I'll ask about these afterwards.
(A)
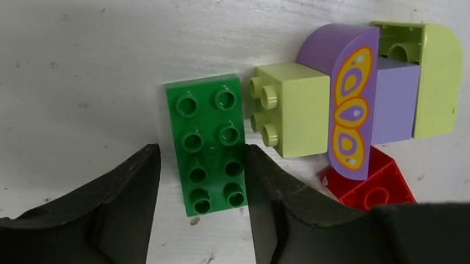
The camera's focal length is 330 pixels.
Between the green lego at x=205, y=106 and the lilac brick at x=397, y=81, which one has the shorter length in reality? The lilac brick.
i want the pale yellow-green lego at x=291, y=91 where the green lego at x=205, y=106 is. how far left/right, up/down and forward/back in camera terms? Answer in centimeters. 3.2 cm to the left, 0.5 cm down, 1.8 cm forward.
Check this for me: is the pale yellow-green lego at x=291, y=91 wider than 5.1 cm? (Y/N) N.
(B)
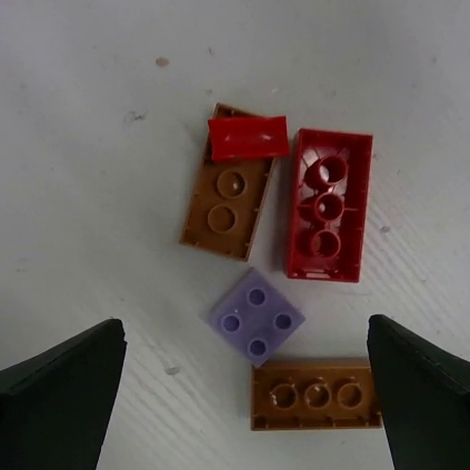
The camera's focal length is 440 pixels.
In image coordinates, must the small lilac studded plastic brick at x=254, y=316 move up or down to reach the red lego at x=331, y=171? Up.
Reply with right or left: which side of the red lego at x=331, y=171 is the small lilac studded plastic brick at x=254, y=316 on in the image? Left.
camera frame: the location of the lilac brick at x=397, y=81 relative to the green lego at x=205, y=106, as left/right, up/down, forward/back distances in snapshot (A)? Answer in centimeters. 7.6 cm to the right, 0.9 cm up, 1.2 cm back.
